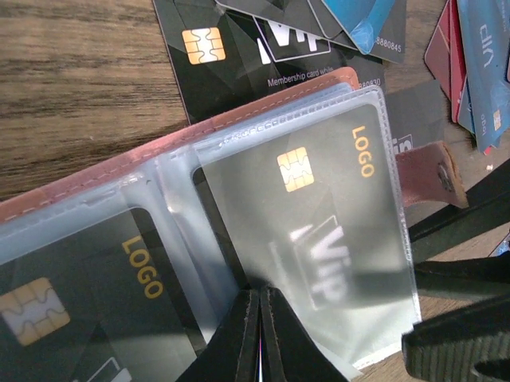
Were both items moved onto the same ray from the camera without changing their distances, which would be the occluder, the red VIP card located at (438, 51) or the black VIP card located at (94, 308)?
the black VIP card
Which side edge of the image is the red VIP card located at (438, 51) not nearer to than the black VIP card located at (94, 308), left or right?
left
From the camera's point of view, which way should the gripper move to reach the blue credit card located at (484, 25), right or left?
right
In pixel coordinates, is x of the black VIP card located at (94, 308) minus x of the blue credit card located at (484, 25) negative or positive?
negative
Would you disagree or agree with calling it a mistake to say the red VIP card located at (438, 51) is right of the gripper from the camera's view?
disagree
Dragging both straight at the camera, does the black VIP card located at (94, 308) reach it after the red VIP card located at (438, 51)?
no
